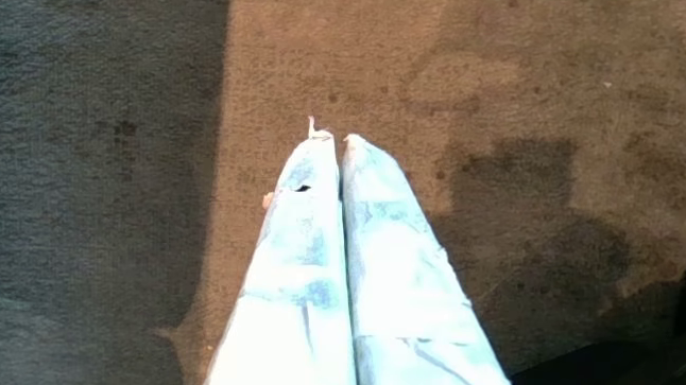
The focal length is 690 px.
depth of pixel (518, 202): 538 millimeters
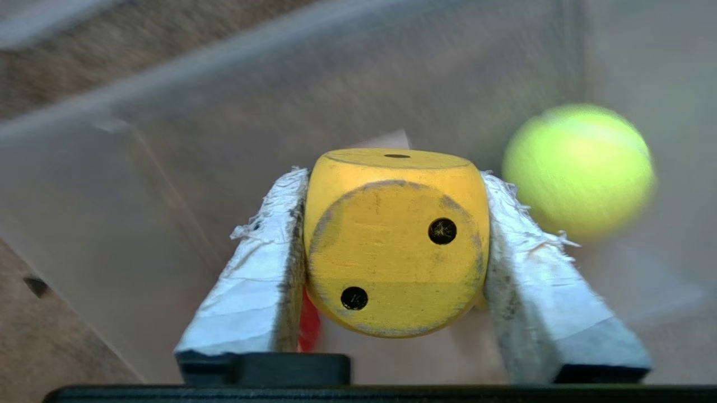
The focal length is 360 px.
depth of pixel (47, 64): 167 millimeters
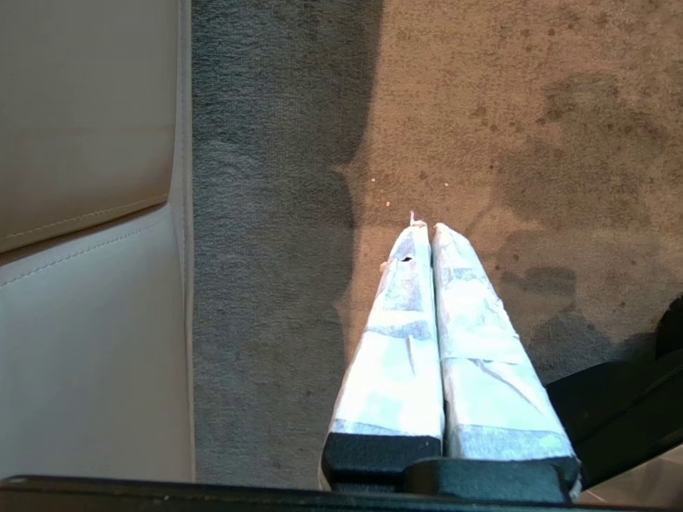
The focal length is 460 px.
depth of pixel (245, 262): 545 millimeters
